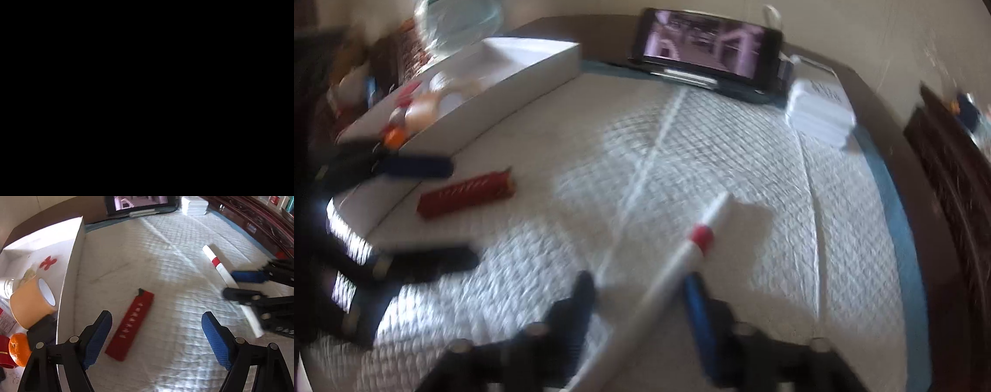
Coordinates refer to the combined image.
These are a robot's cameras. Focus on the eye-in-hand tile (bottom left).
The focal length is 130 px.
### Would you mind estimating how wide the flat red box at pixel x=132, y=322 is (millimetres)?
19 mm

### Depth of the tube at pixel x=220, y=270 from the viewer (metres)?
0.180 m

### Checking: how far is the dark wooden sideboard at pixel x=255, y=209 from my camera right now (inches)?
17.7 in

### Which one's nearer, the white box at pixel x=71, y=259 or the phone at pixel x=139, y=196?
the white box

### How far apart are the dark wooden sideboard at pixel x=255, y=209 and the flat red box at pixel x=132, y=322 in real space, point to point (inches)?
28.1 in

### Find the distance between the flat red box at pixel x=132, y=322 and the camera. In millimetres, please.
121 mm

